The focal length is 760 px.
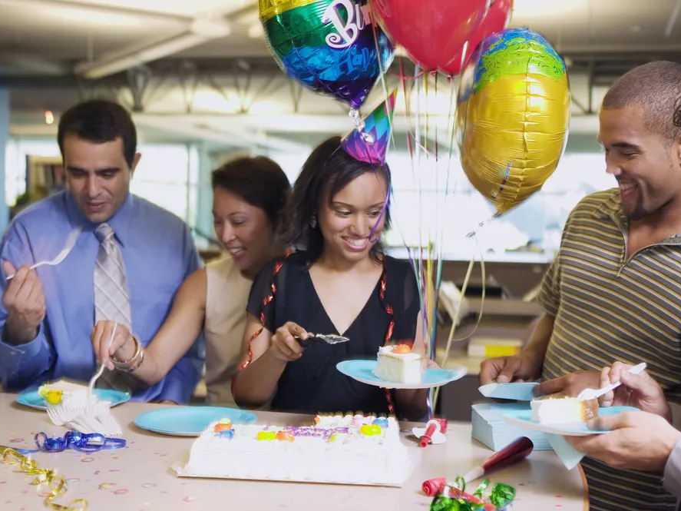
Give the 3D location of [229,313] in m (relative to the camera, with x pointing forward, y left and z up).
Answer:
(2.31, 0.33, -0.17)

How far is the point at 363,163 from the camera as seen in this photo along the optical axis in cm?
196

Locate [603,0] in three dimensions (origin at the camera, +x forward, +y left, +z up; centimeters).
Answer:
(718, -249, 241)

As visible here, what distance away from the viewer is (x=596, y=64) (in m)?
9.78

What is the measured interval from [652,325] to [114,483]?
48.2 inches

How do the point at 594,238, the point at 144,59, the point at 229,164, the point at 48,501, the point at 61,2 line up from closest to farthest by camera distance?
the point at 48,501 < the point at 594,238 < the point at 229,164 < the point at 61,2 < the point at 144,59

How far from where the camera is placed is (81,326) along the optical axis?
92.2 inches

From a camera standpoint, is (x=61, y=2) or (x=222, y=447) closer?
(x=222, y=447)

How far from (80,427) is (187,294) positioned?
2.30ft

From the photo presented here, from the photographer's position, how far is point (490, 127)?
161 centimetres

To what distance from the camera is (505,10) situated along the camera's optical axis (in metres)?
1.75

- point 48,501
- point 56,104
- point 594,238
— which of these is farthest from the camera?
point 56,104

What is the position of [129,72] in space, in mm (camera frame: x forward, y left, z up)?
(11402, 3148, 2725)

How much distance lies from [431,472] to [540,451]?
0.93 ft

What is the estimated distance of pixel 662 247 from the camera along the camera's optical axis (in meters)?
1.79

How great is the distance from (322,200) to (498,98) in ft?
1.95

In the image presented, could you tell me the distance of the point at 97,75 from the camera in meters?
10.7

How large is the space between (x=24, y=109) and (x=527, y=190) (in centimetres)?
1237

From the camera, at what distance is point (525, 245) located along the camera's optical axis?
1176 centimetres

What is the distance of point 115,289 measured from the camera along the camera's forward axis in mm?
2367

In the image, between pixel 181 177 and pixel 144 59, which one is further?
pixel 181 177

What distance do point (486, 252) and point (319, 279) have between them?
8.00 metres

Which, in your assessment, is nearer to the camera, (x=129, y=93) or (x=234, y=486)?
(x=234, y=486)
